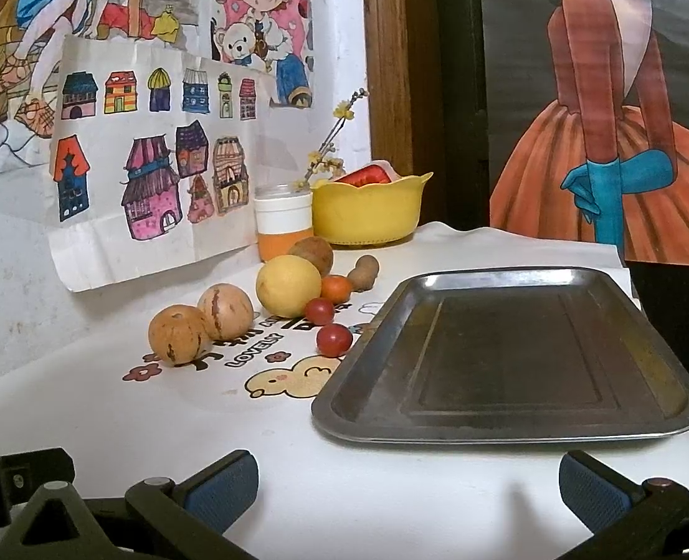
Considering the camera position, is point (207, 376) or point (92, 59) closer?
point (207, 376)

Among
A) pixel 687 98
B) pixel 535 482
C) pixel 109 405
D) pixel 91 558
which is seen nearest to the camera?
pixel 91 558

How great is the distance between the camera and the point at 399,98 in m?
0.80

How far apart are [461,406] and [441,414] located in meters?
0.01

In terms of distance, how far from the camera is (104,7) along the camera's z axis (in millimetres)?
391

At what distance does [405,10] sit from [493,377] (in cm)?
74.7

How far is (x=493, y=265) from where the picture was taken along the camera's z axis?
55.6 cm

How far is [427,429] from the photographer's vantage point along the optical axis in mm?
206

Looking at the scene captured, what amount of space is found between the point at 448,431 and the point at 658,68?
97.5 cm

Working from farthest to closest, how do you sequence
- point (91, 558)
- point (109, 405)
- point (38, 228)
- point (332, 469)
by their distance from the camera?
point (38, 228), point (109, 405), point (332, 469), point (91, 558)

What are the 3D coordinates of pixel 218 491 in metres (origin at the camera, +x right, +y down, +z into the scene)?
(-0.033, 0.051, 0.105)

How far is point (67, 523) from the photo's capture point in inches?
2.71

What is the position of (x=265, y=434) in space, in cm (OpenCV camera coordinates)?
(-4.3, 8.0, 23.5)

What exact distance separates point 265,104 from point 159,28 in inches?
8.93

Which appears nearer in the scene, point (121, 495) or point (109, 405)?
point (121, 495)

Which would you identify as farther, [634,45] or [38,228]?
[634,45]

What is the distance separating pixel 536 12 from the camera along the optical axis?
83.1cm

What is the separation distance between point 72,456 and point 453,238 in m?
0.64

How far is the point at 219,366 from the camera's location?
12.99 inches

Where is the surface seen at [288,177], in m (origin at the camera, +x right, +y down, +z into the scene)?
(-0.093, -0.165, 0.738)

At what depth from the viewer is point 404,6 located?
0.76 metres

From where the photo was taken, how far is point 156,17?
456 mm

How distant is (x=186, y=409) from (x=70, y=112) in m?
0.33
